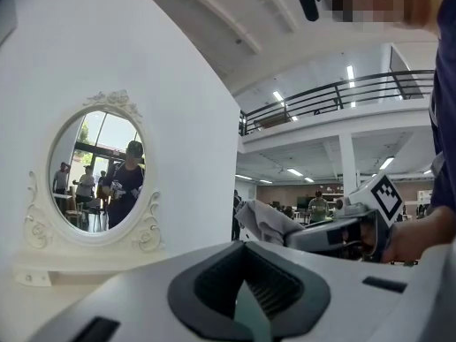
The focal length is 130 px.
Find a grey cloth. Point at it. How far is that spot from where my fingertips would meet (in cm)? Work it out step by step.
Where the fingertips would meet: pixel (254, 238), depth ≈ 11.0 cm
Grey cloth: pixel (269, 224), depth ≈ 17.7 cm
Forward = object depth − fingertip depth = 17.7 − 11.0 = 6.7 cm
Right of the fingertips ≈ 2.4 cm
Down from the fingertips ≈ 1.2 cm
Total distance = √(forward² + right² + down²) = √(6.7² + 2.4² + 1.2²) = 7.2 cm
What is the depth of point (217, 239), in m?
0.895
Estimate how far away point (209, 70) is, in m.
0.858
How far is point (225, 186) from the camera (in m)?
0.994
